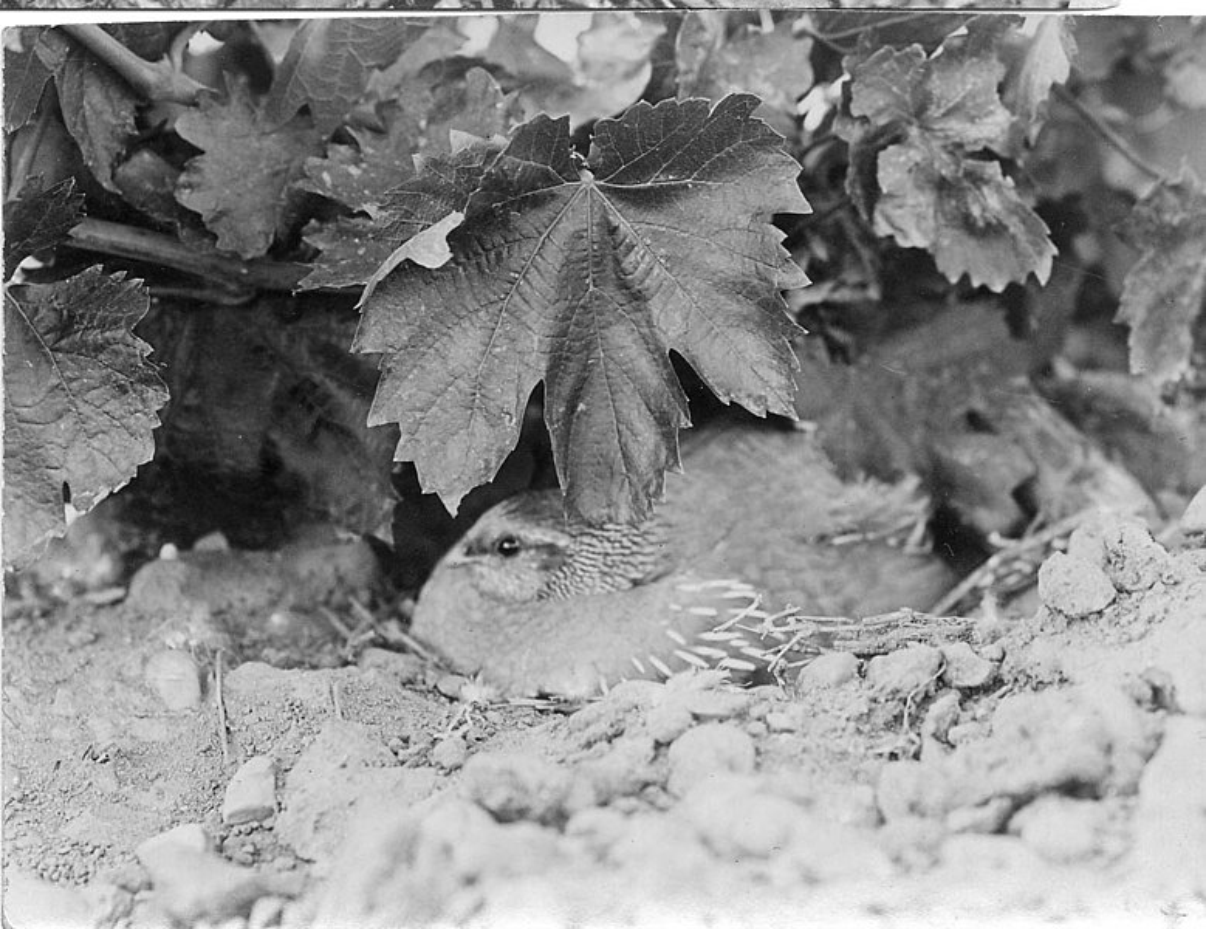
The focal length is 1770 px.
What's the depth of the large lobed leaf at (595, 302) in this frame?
58.6 centimeters
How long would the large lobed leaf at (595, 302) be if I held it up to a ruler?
16.3 centimeters
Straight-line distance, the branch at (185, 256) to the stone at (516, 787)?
23.1 centimeters
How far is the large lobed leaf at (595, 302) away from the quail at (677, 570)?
11.8 centimeters
